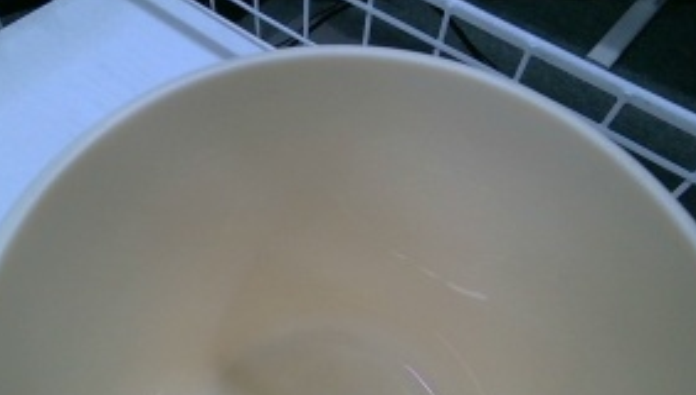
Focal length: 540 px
(1) Say the depth of pixel (112, 11).
[A] 15.1cm [B] 21.3cm
Solution: B
(2) Order pixel (114, 20) and pixel (593, 40) by distance to the camera: which is closest?
[A] pixel (593, 40) [B] pixel (114, 20)
Solution: B
(3) How distant is pixel (90, 107) from pixel (112, 11)?
[A] 5.3cm [B] 8.5cm
Solution: A
(4) distance from camera to pixel (20, 154)?
[A] 16.8cm [B] 4.1cm [C] 2.0cm [D] 8.3cm
Solution: A
(5) Depth comparison between pixel (99, 8) and pixel (90, 107): which is farther?
[A] pixel (99, 8) [B] pixel (90, 107)
Solution: A
